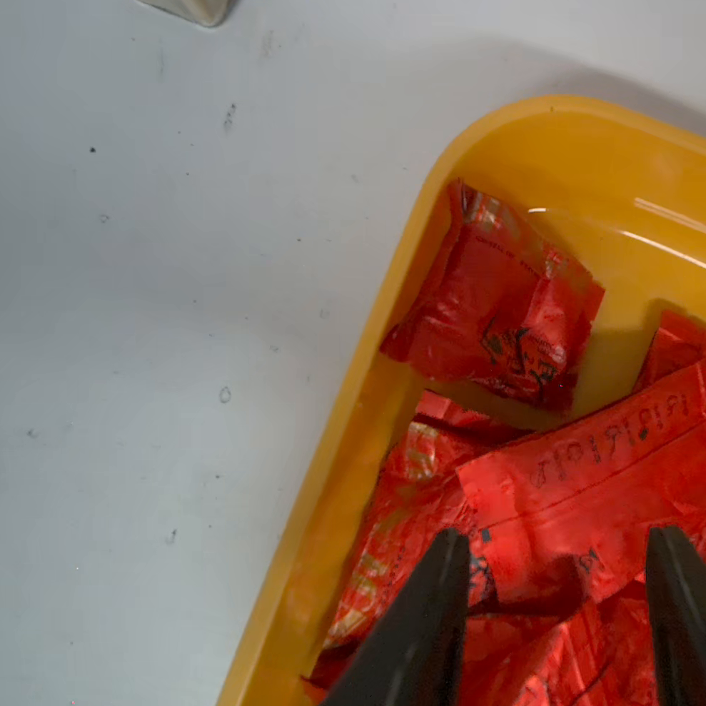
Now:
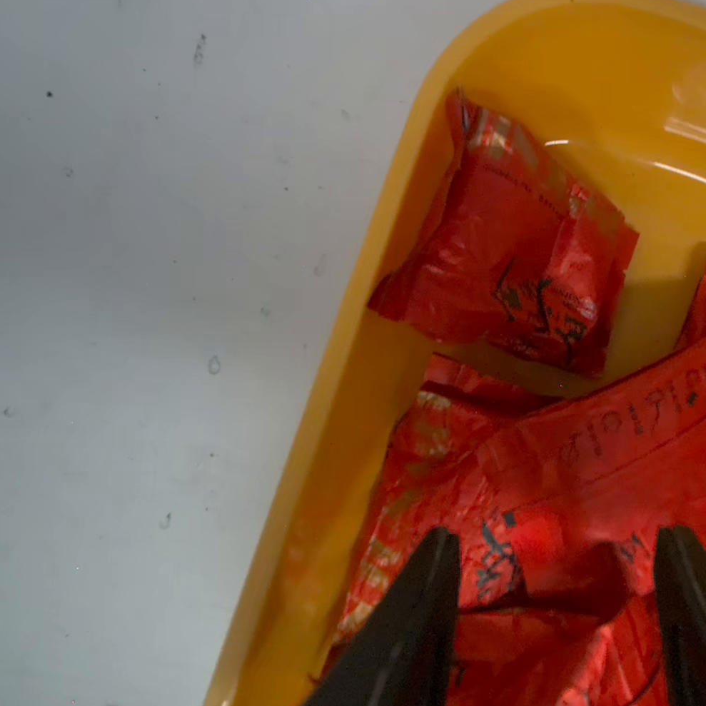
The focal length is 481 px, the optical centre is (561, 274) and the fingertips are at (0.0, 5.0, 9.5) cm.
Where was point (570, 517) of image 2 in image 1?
[537, 534]
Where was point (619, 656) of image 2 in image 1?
[574, 651]
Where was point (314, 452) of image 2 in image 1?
[328, 470]
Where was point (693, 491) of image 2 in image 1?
[642, 514]
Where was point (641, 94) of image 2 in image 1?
[610, 175]
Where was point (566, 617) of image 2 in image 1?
[530, 620]
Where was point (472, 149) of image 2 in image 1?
[467, 224]
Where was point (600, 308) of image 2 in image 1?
[569, 353]
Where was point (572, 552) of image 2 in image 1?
[538, 565]
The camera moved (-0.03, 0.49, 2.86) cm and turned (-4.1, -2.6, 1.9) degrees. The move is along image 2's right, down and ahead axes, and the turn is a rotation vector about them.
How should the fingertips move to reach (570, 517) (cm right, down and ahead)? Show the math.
Match in image 1: (537, 534)
Lens distortion: small, but non-square pixels can throw off triangulation
Depth by eye ≈ 13.0 cm
Right of the camera ≈ 0.2 cm
Down from the camera ≈ 6.2 cm
From the fingertips = (right, down, depth) − fingertips = (0.2, 6.2, 13.0) − (0.0, 5.0, 9.5) = (0.2, 1.2, 3.5) cm
If I closed now, would that point be between the fingertips? no
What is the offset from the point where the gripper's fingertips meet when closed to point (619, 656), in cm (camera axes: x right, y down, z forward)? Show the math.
Match in image 1: (574, 651)
Lens distortion: small
Without the rotation = (574, 651) rotated by (4.1, 2.6, -1.9) degrees = (606, 598)
Disparity in y = 598 − 656 = -58 px
Pixels from centre = 598 − 274 = 324 px
Depth = (focal length × move down − pixels from centre × move ahead) / disparity = (481 × 0.49 − 324 × 2.86) / (-58) = (235.69 − 926.64) / (-58) = -690.95 / (-58) = 11.9 cm
Right of the camera ≈ 1.4 cm
Down from the camera ≈ 8.9 cm
From the fingertips = (right, down, depth) − fingertips = (1.4, 8.9, 11.9) − (0.0, 5.0, 9.5) = (1.4, 3.9, 2.4) cm
If I closed now, would that point be between the fingertips? no
